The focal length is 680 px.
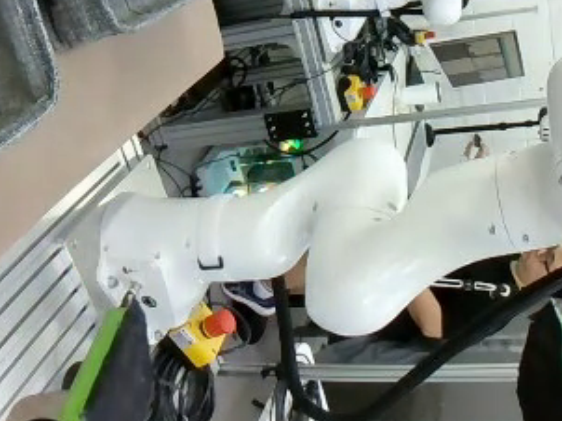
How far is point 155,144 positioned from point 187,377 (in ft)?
4.056

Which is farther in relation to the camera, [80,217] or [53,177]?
[80,217]

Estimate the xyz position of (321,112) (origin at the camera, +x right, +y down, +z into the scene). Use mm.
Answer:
(115, -280, 1933)

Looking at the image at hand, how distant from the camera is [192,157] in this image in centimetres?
256.6

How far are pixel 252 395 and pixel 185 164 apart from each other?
151.1cm

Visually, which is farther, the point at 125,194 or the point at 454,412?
the point at 454,412

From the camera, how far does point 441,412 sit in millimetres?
2678

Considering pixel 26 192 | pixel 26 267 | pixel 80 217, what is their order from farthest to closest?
pixel 80 217, pixel 26 267, pixel 26 192

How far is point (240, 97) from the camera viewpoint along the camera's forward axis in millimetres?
2394

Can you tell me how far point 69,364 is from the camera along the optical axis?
0.820 metres

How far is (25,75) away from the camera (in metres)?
0.508

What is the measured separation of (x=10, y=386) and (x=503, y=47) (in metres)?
2.210

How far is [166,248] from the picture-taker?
84.6 centimetres

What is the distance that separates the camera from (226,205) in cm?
84.9

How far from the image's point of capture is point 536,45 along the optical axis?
2.614 metres

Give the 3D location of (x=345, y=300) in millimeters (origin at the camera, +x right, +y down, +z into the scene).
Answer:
(68, 96, 713)

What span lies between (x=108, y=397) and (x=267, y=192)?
28.66 inches

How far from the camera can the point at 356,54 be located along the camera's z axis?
1.910 meters

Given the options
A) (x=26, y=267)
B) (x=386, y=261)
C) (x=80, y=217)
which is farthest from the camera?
(x=80, y=217)

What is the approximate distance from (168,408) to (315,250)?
1.322 feet

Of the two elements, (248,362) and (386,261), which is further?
(248,362)

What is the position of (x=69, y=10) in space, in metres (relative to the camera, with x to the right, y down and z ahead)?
(-0.194, -0.179, 0.578)

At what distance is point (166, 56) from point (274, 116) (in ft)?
3.869
